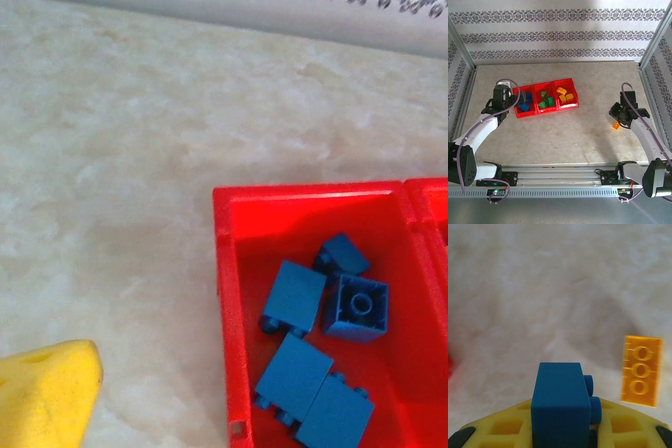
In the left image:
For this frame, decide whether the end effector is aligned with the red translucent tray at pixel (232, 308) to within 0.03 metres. nope
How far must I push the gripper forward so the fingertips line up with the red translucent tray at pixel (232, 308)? about 7.4 centimetres
